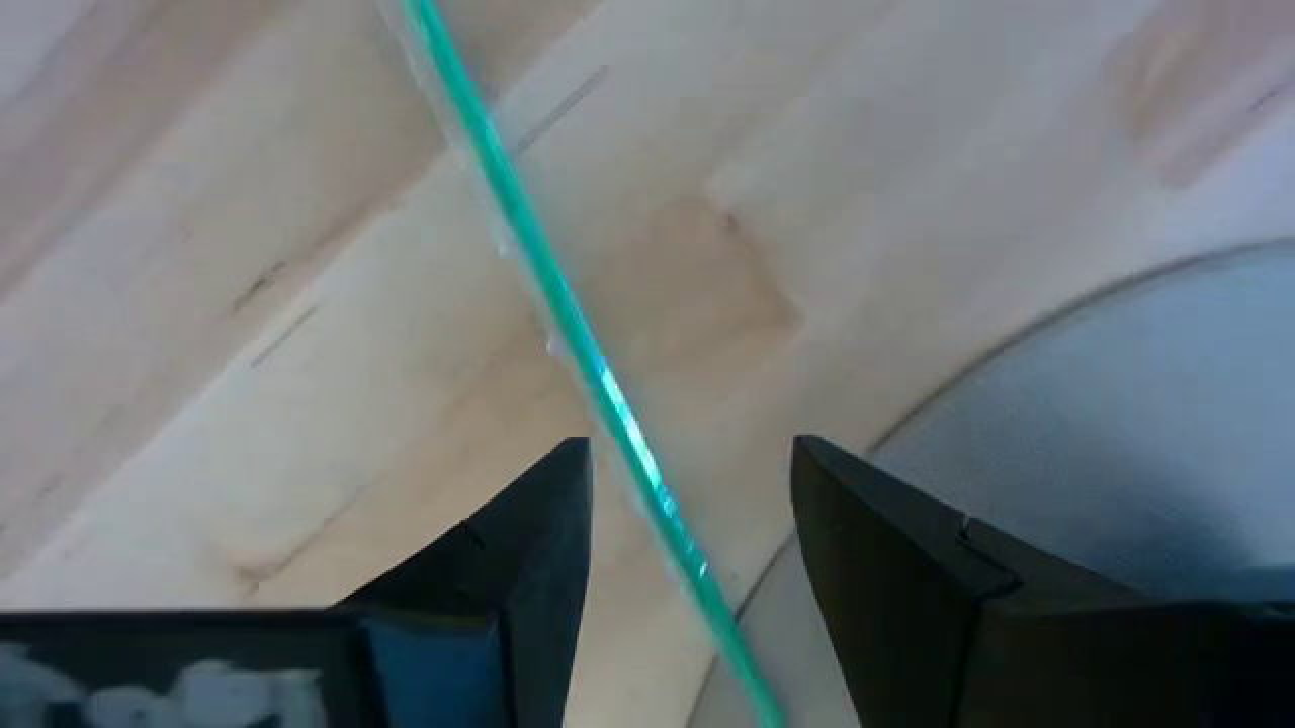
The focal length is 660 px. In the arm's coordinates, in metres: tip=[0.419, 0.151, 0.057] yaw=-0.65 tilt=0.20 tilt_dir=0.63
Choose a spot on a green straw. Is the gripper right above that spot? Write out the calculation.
Green straw: at (622, 437)
Where the gripper would land: (672, 391)
Gap right in the picture ≈ -0.013 m
Gap up in the picture ≈ -0.011 m
Picture right, in the arm's axes = (cos(yaw), sin(yaw)) = (cos(-0.65), sin(-0.65)) = (0.796, -0.605)
Picture up, in the arm's axes = (-sin(yaw), cos(yaw)) = (0.605, 0.796)
Move = gap right × picture right + gap up × picture up = -0.013 × (0.796, -0.605) + (-0.011) × (0.605, 0.796) = (-0.017, -0.001) m
New position = tip + move = (0.419, 0.151) + (-0.017, -0.001) = (0.402, 0.150) m
Distance to move = √((-0.017)² + (-0.001)²) = 0.017 m
Lined up (within 0.02 m)? 0.017 < 0.02, so yes
